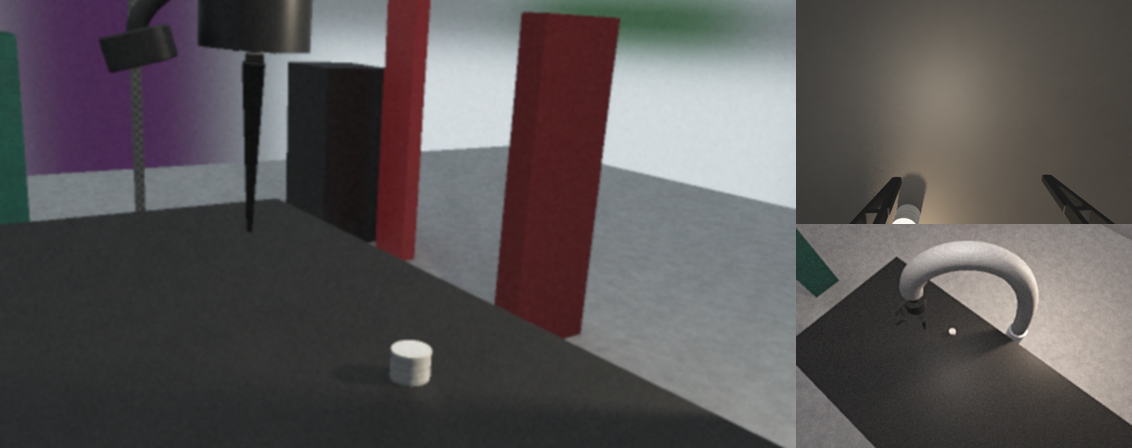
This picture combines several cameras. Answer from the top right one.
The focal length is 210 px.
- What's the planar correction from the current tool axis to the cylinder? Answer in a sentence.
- Translate 6.2 centimeters to the left and 10.9 centimeters down.
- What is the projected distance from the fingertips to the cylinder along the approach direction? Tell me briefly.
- About 7.9 centimeters, forward only.
